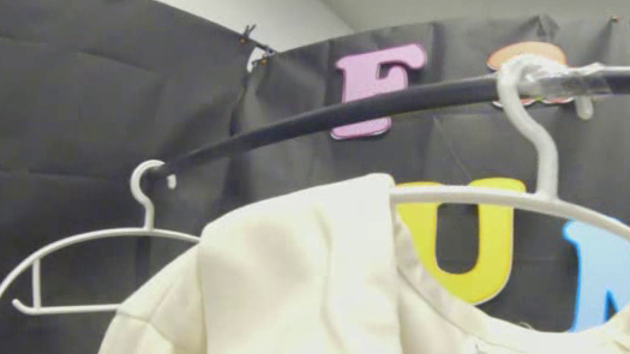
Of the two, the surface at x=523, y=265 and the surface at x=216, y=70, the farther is the surface at x=216, y=70.
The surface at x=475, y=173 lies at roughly 848 millimeters from the camera.
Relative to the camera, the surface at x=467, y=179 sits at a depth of 851 millimeters.
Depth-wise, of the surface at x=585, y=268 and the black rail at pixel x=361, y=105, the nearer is the black rail at pixel x=361, y=105.
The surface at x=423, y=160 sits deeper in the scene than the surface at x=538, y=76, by 746 millimeters.
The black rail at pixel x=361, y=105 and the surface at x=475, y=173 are 663 millimeters apart.
